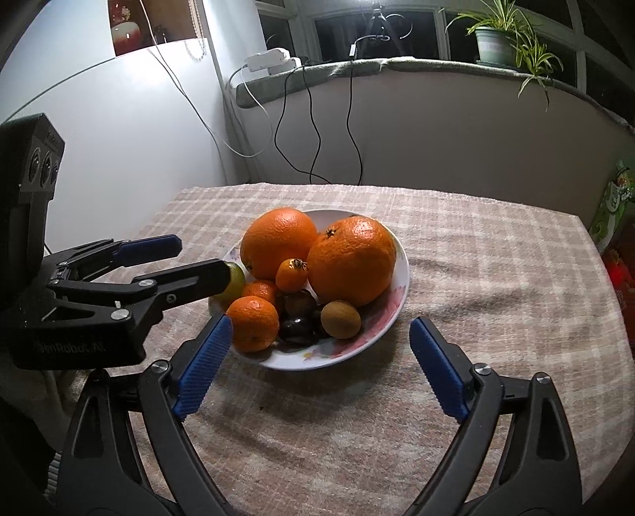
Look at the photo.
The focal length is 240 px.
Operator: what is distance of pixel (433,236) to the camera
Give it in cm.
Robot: Around 25.6 cm.
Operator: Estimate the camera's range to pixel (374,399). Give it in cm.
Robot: Around 14.4 cm.
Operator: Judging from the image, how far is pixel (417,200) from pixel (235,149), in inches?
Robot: Around 24.2 in.
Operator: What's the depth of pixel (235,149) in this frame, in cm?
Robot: Around 70.4 cm.
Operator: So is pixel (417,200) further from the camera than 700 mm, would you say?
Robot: No.
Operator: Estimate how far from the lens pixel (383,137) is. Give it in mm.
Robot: Around 550 mm.
